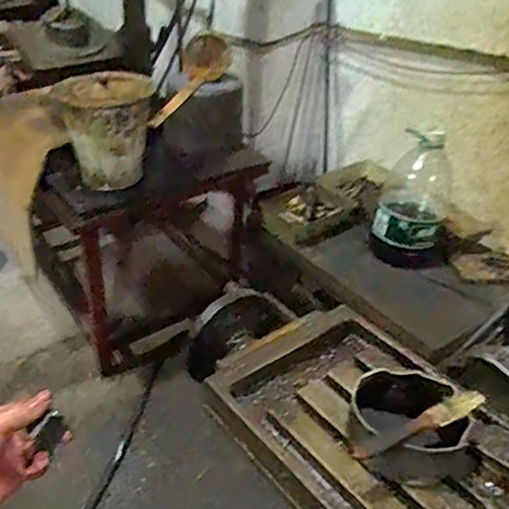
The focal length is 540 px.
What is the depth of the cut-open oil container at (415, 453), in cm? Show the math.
Edge pixels: (349, 403), (483, 403)
Real size across the line of sight ≈ 13.7 cm
Size in pixels = 483 - 349 = 134 px
Depth = focal length · real size / size in pixels = 540 · 13.7 / 134 = 55.2 cm
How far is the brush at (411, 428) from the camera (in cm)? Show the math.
Edge pixels: (352, 457), (483, 394)
Real size across the line of sight ≈ 14.0 cm
Size in pixels = √((483 - 352)² + (457 - 394)²) = 145 px
Depth = focal length · real size / size in pixels = 540 · 14.0 / 145 = 52.1 cm
